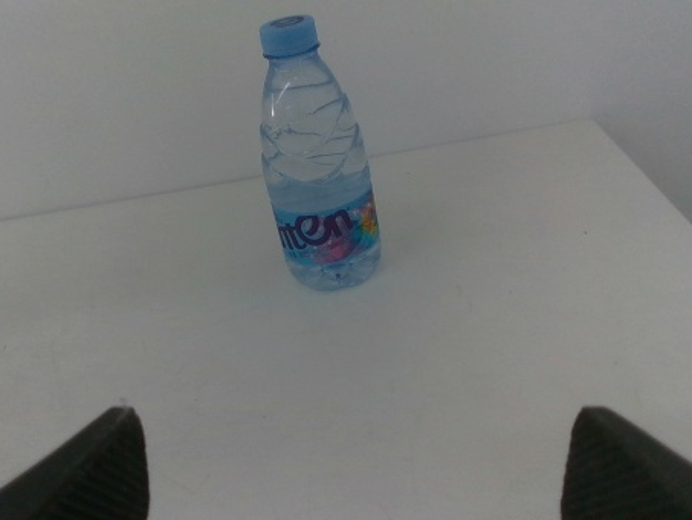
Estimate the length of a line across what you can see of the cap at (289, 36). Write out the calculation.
Physical size ≈ 3.0 cm
Opposite edges: (261, 42), (315, 31)
Apparent size = √((315 - 261)² + (42 - 31)²) = 55 px
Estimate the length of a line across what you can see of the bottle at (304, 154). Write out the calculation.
Physical size ≈ 6.3 cm
Opposite edges: (263, 164), (362, 141)
Apparent size = √((362 - 263)² + (164 - 141)²) = 102 px
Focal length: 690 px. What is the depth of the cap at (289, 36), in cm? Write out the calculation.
Distance = focal length × physical size / apparent size = 690 × 3.0 / 55 = 37.6 cm
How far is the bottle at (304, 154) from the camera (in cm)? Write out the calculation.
Distance = focal length × physical size / apparent size = 690 × 6.3 / 102 = 42.6 cm
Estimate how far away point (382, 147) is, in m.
0.649
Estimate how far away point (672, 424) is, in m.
0.316
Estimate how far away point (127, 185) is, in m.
0.665
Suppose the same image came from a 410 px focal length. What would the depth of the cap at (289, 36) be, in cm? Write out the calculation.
Distance = focal length × physical size / apparent size = 410 × 3.0 / 55 = 22.4 cm
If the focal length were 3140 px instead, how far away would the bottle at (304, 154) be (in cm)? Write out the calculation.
Distance = focal length × physical size / apparent size = 3140 × 6.3 / 102 = 193.9 cm
